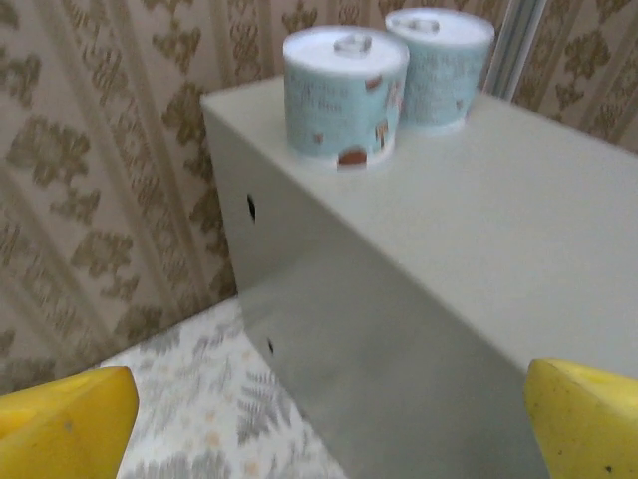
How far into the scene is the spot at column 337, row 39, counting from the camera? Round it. 0.24 metres.
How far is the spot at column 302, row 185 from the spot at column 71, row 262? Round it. 0.34 metres.
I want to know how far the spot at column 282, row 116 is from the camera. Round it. 0.30 metres.
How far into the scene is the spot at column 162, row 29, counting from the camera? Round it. 0.36 metres.
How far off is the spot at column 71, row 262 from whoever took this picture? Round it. 0.44 metres.
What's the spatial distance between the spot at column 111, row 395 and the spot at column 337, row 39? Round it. 0.23 metres.
